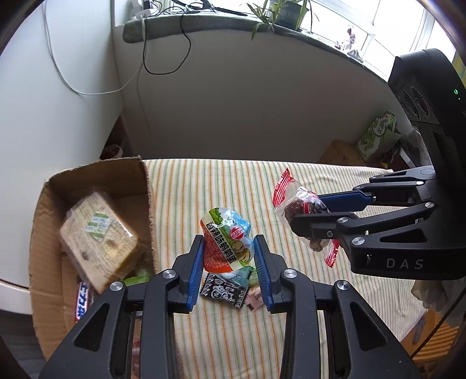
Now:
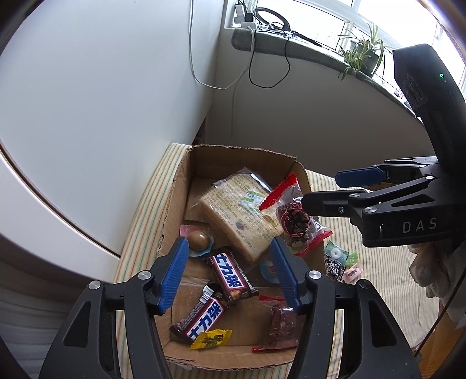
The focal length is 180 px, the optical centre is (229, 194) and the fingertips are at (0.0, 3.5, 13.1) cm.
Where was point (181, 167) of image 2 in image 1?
[41, 204]
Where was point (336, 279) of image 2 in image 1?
[233, 304]
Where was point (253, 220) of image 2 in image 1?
[96, 247]
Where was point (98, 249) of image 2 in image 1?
[10, 288]
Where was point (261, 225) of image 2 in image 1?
[104, 251]
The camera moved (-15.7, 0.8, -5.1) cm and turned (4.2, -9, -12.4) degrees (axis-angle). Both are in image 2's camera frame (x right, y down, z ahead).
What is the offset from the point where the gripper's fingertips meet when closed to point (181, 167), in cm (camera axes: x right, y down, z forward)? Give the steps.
Match in image 1: (41, 204)
Lens distortion: too large to triangulate
Estimated depth ≈ 22.1 cm
Right of the camera ≈ -6.1 cm
Down from the camera ≈ -3.4 cm
From the fingertips = (right, down, depth) - fingertips = (-6.1, -3.4, 22.1) - (0.0, 3.5, 13.1) = (-6.1, -6.9, 9.0) cm
Between the fingers? no
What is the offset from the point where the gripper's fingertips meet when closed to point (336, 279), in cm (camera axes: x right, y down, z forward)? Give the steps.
Match in image 1: (233, 304)
Lens distortion: too large to triangulate
Estimated depth ≈ 21.2 cm
Right of the camera ≈ 16.0 cm
Down from the camera ≈ 12.8 cm
From the fingertips = (right, down, depth) - fingertips = (16.0, 12.8, 21.2) - (0.0, 3.5, 13.1) = (16.0, 9.3, 8.1) cm
Between the fingers? no
